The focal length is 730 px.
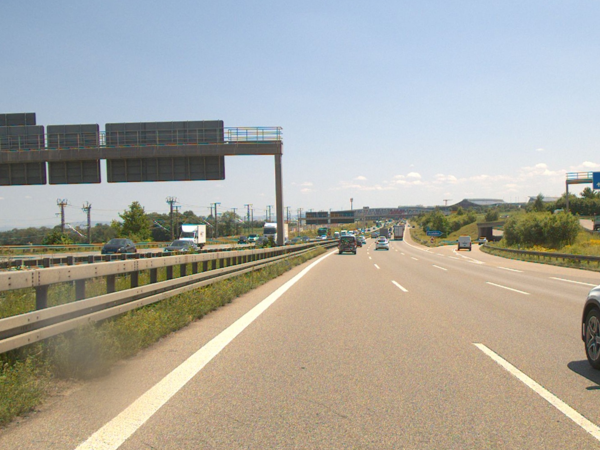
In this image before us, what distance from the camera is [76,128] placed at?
2237 inches

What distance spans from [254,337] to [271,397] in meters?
4.50

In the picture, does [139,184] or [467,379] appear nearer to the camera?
[467,379]

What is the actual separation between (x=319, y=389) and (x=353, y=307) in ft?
31.7

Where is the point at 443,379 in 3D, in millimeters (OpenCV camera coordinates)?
(1629, 1680, 8171)

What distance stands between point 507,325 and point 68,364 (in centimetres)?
850

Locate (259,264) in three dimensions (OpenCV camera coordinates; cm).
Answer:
(-155, 148, 2859)

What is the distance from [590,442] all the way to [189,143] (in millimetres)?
52063

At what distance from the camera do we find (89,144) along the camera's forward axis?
187 ft

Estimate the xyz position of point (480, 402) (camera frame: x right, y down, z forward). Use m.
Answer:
(1.75, 1.64, 6.95)

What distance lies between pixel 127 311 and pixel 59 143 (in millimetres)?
48019

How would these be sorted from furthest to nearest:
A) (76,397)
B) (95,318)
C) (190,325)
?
(190,325) → (95,318) → (76,397)

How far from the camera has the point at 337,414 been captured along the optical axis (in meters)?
6.53

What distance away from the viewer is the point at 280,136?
55038mm

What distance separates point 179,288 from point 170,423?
867cm

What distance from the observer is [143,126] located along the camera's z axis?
5644cm

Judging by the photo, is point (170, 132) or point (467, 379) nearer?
point (467, 379)

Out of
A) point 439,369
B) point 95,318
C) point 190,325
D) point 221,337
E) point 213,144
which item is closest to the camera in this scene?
point 439,369

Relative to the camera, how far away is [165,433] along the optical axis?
236 inches

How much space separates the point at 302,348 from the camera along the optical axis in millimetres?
10494

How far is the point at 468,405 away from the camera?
6865 millimetres

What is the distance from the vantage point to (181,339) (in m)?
11.4

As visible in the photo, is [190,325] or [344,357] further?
[190,325]
